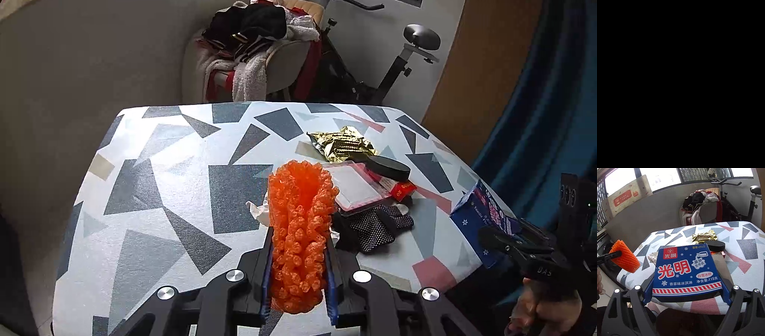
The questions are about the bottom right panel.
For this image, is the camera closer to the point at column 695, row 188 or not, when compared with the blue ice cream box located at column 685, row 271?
no
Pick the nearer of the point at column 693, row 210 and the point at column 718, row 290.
The point at column 718, row 290 is in front.
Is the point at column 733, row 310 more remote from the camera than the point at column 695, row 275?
no
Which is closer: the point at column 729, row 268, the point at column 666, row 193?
It looks like the point at column 729, row 268 is nearer.
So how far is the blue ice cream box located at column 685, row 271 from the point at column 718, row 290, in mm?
I get 48mm.
